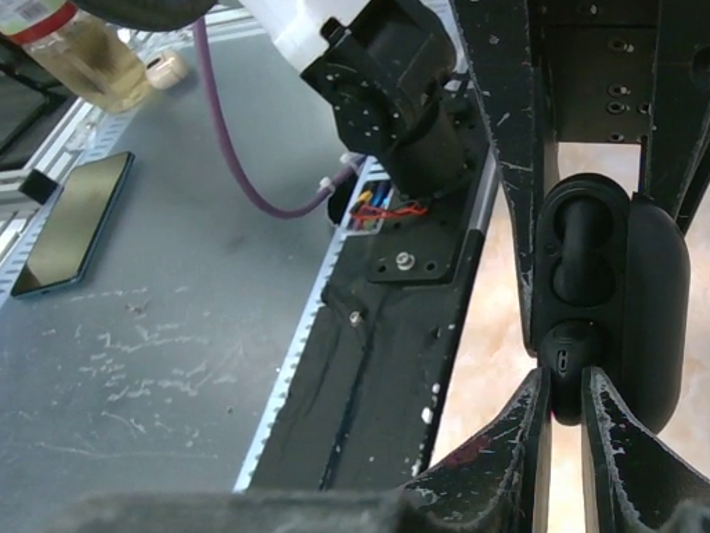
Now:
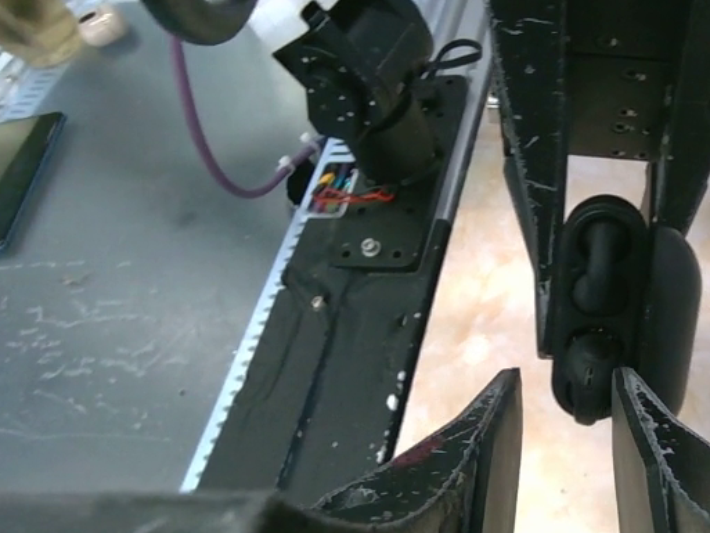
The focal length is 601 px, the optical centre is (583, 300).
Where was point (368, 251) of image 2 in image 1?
[403, 265]
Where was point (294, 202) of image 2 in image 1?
[334, 222]
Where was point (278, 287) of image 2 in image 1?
[319, 304]
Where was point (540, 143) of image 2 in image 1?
[512, 120]
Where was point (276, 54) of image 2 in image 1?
[303, 75]
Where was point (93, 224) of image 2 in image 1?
[155, 254]
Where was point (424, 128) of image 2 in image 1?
[453, 139]
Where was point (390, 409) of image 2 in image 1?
[425, 422]
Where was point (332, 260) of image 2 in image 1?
[369, 276]
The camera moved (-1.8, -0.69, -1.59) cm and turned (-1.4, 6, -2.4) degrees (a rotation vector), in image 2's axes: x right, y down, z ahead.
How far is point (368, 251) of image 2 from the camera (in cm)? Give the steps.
Match in image 1: (403, 265)
Lens distortion: small
With the camera's turn undone = (403, 265) rotated by (1.4, -6, 2.4) degrees = (334, 239)
Parallax in x = 334 - 368 = -34 px
Pixels from centre = 334 - 583 = -249 px
Depth = (focal length * move right - pixels from centre * move ahead) / parallax = (601 * (-1.8) - (-249) * (-1.59)) / (-34) = (-1081.8 - 395.91) / (-34) = -1477.71 / (-34) = 43.5 cm
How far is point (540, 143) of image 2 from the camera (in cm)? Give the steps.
Match in image 1: (512, 120)
Lens distortion: small
With the camera's turn undone = (512, 120) rotated by (1.4, -6, 2.4) degrees = (455, 96)
Parallax in x = 455 - 540 = -85 px
Pixels from centre = 455 - 583 = -128 px
Depth = (focal length * move right - pixels from centre * move ahead) / parallax = (601 * (-1.8) - (-128) * (-1.59)) / (-85) = (-1081.8 - 203.52) / (-85) = -1285.32 / (-85) = 15.1 cm
